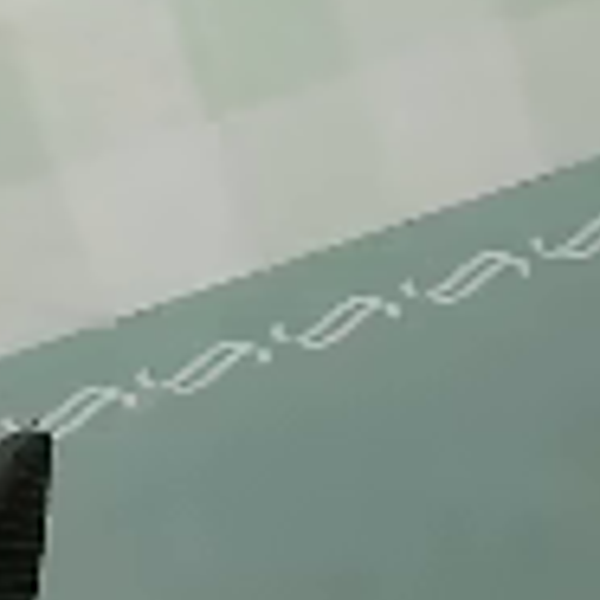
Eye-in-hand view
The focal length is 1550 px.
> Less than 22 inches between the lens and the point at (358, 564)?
Yes.
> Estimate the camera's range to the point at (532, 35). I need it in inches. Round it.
15
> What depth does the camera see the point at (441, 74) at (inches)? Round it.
15
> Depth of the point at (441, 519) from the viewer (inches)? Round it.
15
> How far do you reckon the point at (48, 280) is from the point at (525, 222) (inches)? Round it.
5
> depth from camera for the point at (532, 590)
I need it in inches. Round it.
16
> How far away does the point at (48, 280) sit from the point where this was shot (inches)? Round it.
15
